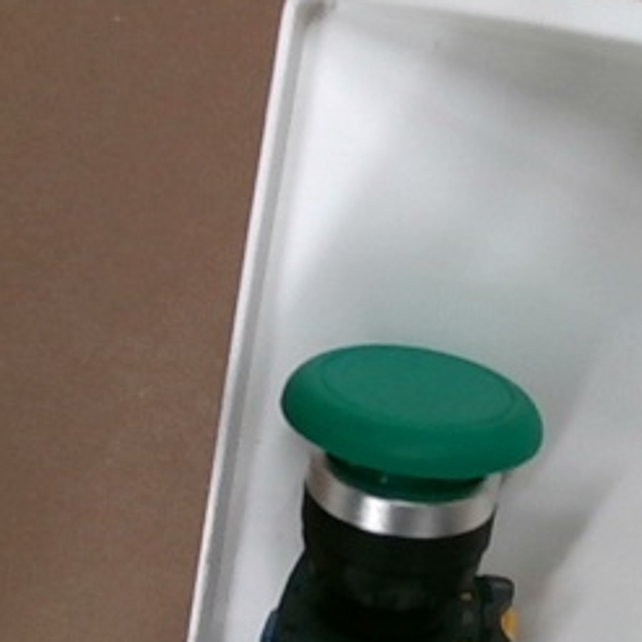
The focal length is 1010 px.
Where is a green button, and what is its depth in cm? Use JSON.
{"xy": [391, 409], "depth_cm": 15.4}
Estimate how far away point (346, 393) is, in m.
0.158
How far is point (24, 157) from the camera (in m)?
0.240
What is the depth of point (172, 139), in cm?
23.8
